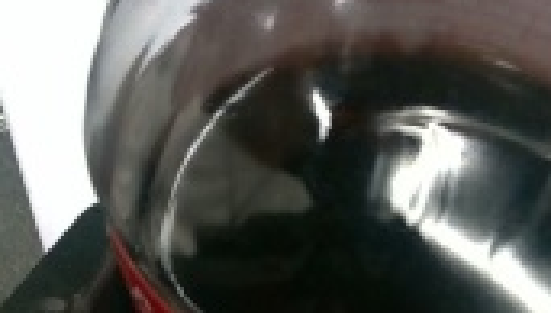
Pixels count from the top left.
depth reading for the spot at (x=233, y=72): 2.4in
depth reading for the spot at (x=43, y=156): 11.6in
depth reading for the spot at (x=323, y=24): 2.3in
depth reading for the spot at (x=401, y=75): 2.3in
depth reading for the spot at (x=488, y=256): 2.2in
